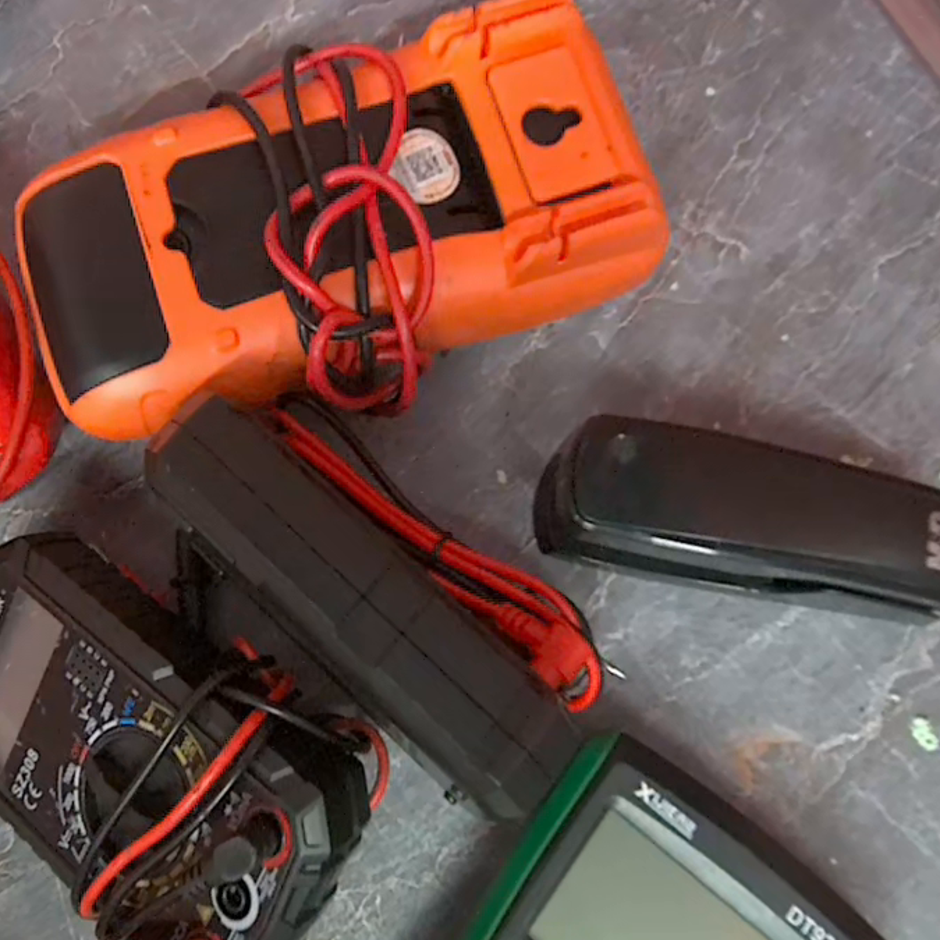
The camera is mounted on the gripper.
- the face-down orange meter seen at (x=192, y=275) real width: 9.0 cm
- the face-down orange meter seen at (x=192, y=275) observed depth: 24.1 cm
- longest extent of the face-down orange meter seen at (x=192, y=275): 16.7 cm
